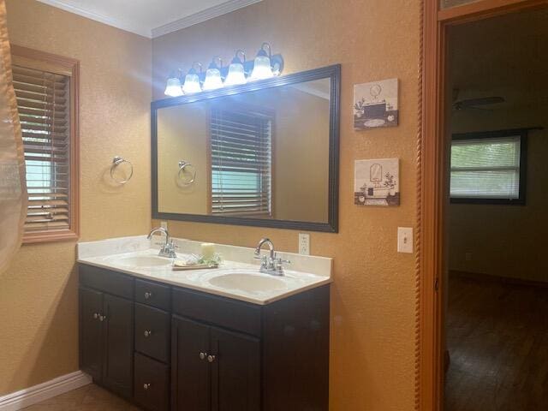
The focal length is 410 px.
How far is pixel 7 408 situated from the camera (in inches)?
96.6

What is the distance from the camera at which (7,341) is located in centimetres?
246

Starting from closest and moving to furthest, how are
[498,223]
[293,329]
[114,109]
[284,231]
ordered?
[293,329], [284,231], [114,109], [498,223]

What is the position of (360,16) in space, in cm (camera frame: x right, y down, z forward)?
(44, -95, 207)

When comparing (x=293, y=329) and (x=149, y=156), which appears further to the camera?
(x=149, y=156)

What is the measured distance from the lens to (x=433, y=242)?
6.12ft

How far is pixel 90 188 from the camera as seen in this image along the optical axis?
9.12 ft

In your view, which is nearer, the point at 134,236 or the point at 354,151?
the point at 354,151

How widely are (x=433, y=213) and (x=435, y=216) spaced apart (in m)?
0.01

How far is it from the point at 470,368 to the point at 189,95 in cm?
286

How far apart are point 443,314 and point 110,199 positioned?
89.9 inches

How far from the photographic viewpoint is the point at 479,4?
1.73m

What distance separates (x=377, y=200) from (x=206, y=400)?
127 centimetres

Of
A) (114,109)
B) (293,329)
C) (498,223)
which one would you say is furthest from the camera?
(498,223)

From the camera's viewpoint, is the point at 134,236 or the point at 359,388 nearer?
the point at 359,388

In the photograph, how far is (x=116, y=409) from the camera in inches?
98.0

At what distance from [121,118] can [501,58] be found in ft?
10.4

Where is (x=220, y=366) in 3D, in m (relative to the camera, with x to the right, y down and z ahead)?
(-0.25, 0.75, 1.90)

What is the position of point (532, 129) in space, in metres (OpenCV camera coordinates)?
(3.31, -0.97, 5.27)

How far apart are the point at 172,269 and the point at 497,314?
3.62m

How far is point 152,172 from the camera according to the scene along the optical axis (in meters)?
3.14

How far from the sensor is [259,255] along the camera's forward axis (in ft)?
8.03

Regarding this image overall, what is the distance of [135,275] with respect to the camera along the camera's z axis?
2.34m
